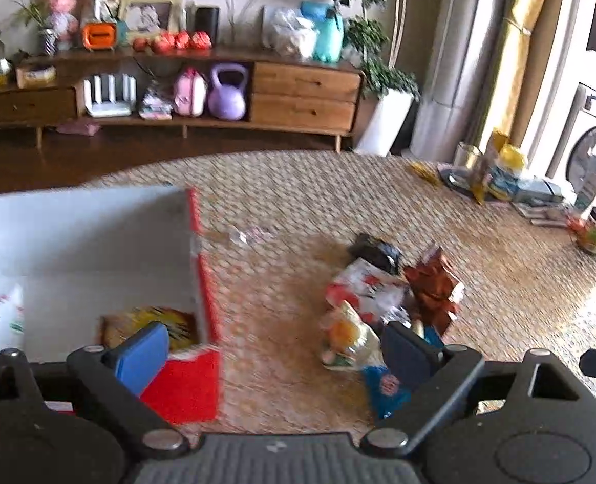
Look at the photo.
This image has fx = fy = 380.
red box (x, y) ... [198, 375]
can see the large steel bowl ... No.
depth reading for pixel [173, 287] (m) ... 0.4
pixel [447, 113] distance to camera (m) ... 1.8
